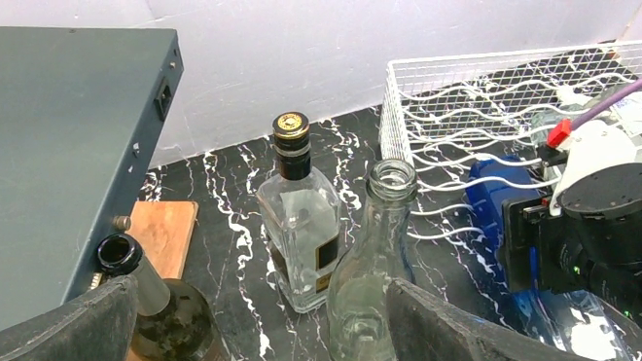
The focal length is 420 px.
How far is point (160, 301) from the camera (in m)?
0.306
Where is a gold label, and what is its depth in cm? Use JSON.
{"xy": [290, 121], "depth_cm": 32.6}
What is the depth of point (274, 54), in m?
0.622
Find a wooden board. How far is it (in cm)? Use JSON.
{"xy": [160, 229], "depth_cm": 62.2}
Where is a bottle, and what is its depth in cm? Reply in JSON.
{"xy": [299, 198], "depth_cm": 37.3}
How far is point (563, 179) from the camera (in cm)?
34.1
